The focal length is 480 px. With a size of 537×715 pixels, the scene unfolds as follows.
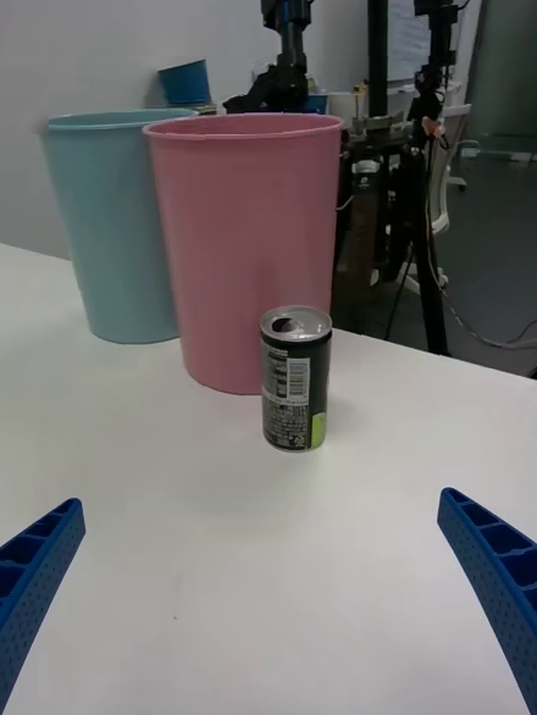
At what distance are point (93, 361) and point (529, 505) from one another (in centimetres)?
41.6

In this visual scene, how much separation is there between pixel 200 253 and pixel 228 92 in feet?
7.34

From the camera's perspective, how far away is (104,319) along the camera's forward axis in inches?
20.60

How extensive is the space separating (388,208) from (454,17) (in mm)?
319

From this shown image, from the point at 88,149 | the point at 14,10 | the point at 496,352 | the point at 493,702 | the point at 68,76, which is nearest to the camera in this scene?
the point at 493,702

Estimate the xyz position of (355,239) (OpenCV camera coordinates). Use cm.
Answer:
(14.5, -19.6, 80.6)

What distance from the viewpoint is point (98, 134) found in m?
0.41

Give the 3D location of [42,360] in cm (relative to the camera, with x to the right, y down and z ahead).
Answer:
(-24.3, 0.3, 50.7)

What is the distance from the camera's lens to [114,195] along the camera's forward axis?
0.45 metres

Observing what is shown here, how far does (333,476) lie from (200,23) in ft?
7.42

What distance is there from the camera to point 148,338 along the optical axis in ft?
1.74

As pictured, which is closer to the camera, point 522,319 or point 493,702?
point 493,702

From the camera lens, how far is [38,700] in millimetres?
225

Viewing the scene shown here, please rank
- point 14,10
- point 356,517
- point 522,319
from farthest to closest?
1. point 522,319
2. point 14,10
3. point 356,517

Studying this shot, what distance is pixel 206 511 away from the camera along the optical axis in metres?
0.33

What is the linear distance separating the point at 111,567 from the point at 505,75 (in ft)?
23.68

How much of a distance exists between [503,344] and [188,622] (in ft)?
7.35

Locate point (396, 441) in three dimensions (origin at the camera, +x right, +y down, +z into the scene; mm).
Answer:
(103, 68, 387)

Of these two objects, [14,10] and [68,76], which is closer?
[14,10]

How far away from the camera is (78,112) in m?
1.65

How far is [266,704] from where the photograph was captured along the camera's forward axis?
0.733 ft

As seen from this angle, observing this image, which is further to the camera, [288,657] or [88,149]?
[88,149]

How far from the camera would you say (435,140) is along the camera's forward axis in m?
0.82
